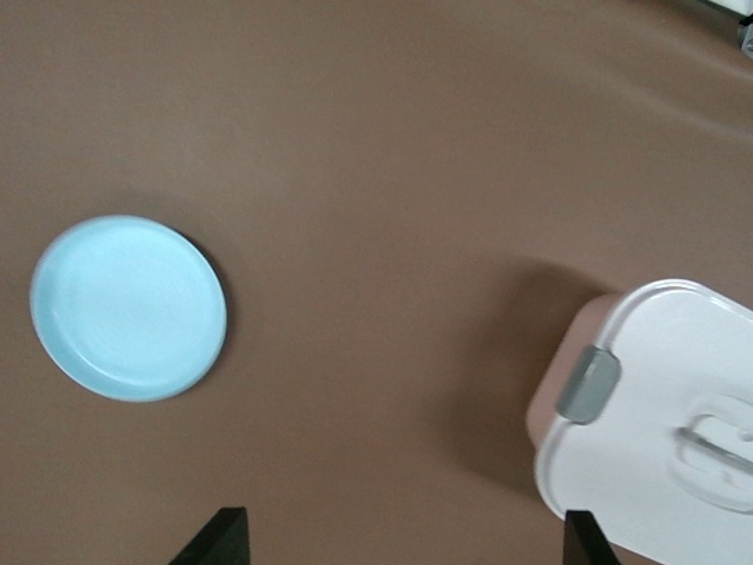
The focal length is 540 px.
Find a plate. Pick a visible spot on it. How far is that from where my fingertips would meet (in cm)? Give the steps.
Where the fingertips would meet: pixel (405, 539), depth: about 16.4 cm
Plate: pixel (126, 297), depth: about 54.4 cm
Ahead = object depth - fingertip depth = 54.4 - 16.4 = 38.0 cm
Right of the fingertips: about -31.0 cm
Down from the fingertips: about -10.3 cm
Distance = sqrt(ahead^2 + right^2 + down^2) = sqrt(38.0^2 + (-31.0)^2 + (-10.3)^2) = 50.1 cm
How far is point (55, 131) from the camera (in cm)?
51.6
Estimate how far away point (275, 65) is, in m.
0.526
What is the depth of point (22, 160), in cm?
51.8
